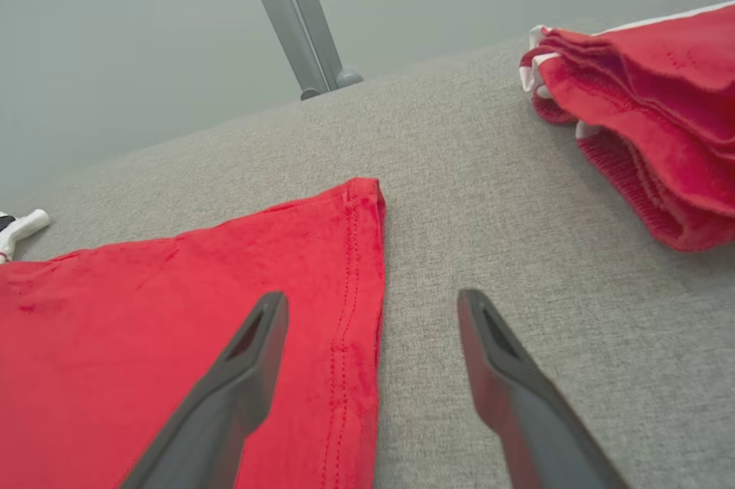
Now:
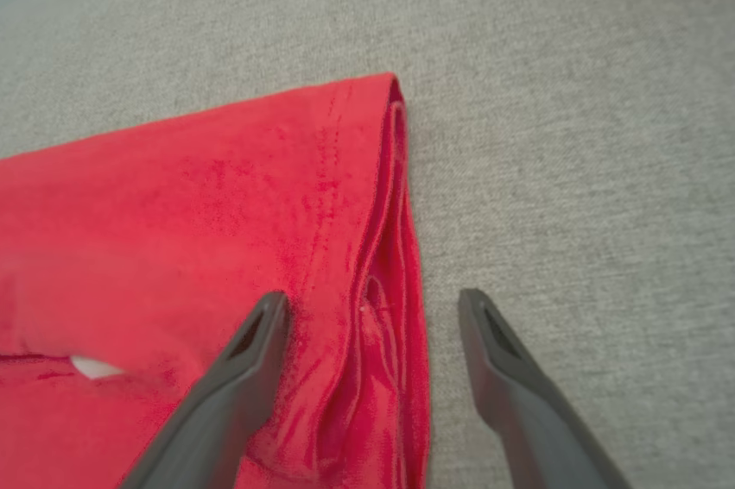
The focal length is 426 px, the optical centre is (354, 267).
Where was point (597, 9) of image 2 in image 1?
[550, 309]
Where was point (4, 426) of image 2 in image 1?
out of view
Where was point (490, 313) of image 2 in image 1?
on the gripper
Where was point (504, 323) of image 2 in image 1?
on the gripper
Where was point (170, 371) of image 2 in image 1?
out of view
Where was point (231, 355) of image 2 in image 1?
on the gripper
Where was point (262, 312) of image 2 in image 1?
on the gripper
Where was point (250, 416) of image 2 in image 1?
on the gripper
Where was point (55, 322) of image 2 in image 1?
out of view
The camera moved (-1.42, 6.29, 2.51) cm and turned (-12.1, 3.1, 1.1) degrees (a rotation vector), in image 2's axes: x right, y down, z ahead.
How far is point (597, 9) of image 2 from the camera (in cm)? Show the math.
In image 1: (550, 309)
Lens distortion: small
Corrected for the turn = (550, 309) rotated by (12.1, -3.1, -1.1) degrees = (523, 215)
Shift in y = 215 - 9 = 206 px
Pixels from centre = 215 - 267 = -52 px
Depth = (focal length * move down - pixels from centre * move ahead) / shift = (426 * 6.29 - (-52) * 2.51) / 206 = (2679.54 - (-130.52)) / 206 = 2810.06 / 206 = 13.6 cm
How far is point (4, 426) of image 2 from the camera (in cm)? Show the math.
In image 1: out of view, so can't triangulate
Estimated depth ~ 12.2 cm
